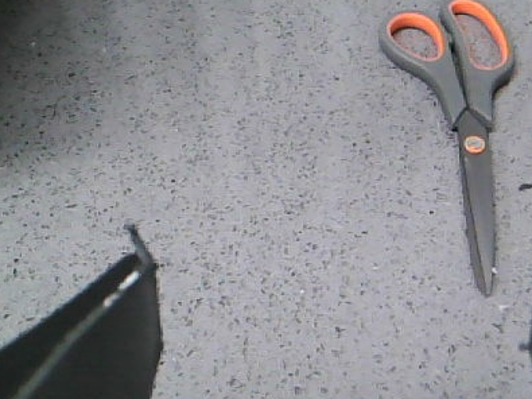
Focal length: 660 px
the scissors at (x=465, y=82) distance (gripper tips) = 27 centimetres
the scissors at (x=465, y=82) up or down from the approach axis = down
